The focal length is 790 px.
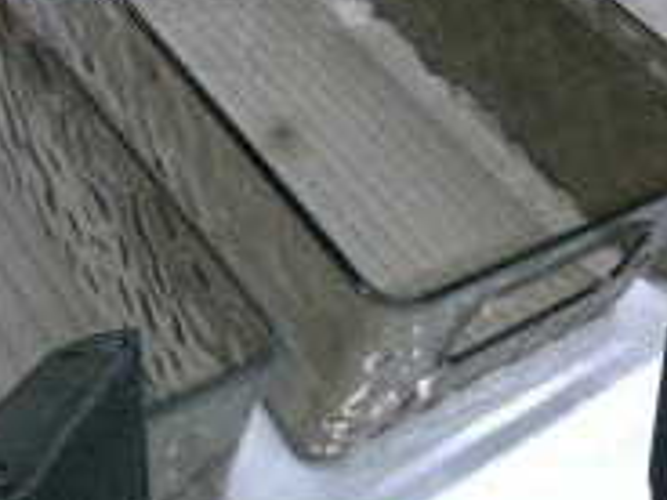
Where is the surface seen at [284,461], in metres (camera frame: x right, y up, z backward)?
(-0.014, -0.061, -0.223)

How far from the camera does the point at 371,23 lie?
386 millimetres

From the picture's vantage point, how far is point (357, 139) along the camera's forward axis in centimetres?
33.3

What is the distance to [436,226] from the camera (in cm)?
30.7

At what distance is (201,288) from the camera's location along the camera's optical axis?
0.177 m

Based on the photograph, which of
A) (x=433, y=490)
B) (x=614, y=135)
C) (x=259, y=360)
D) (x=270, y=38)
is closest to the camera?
(x=259, y=360)

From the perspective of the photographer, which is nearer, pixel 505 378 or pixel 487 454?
pixel 487 454

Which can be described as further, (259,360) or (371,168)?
(371,168)

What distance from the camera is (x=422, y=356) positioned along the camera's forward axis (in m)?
0.203

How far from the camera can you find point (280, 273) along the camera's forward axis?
199mm

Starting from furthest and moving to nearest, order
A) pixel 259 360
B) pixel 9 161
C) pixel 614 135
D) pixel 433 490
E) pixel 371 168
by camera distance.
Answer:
pixel 371 168
pixel 614 135
pixel 9 161
pixel 433 490
pixel 259 360

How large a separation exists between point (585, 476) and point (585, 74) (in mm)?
146

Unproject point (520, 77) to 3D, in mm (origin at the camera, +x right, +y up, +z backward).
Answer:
(75, 68, -321)

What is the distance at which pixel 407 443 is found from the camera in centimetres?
23.7

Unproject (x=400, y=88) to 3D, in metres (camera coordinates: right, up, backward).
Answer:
(0.031, 0.073, -0.368)

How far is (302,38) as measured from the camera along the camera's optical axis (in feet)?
1.240

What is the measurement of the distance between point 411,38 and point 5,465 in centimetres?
32.8

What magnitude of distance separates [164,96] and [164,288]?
0.059 meters

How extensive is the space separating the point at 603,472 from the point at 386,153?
154 mm

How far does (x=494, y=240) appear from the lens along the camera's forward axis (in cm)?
30.9

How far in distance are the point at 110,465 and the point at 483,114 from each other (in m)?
0.282

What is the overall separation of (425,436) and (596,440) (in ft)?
0.197

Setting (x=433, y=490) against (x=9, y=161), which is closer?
(x=433, y=490)
